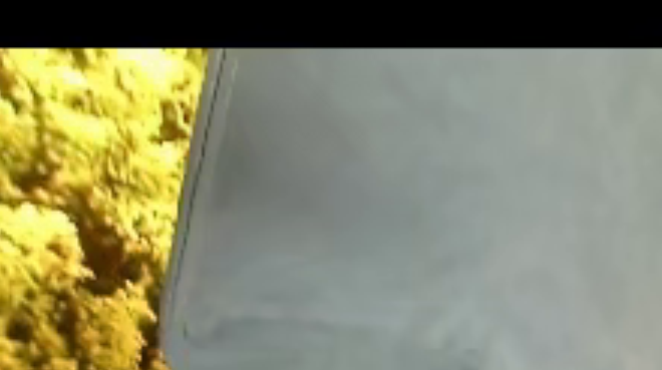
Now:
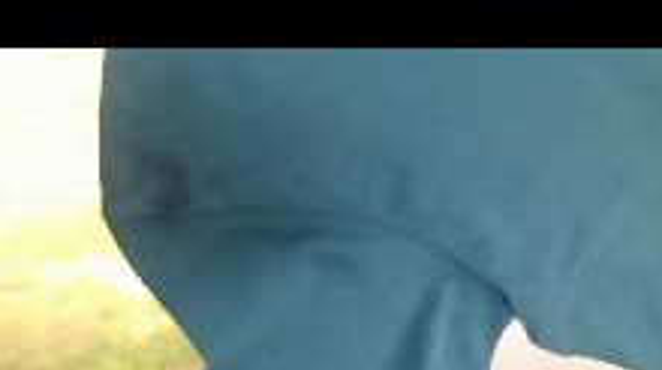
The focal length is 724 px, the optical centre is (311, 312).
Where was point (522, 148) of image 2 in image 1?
[502, 155]
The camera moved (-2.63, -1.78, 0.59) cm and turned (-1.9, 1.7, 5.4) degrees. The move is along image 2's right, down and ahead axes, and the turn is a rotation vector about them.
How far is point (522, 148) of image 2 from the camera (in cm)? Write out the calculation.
In image 1: (502, 155)
Lens distortion: small
With the camera's turn undone = (502, 155) rotated by (1.9, -1.7, -5.4) degrees = (464, 115)
Shift in x = 464 - 522 = -58 px
Pixels from centre = 464 - 311 = 153 px
Depth = (focal length * move right - pixels from centre * move ahead) / shift = (724 * (-2.63) - 153 * 0.59) / (-58) = (-1904.12 - 90.27) / (-58) = -1994.39 / (-58) = 34.4 cm
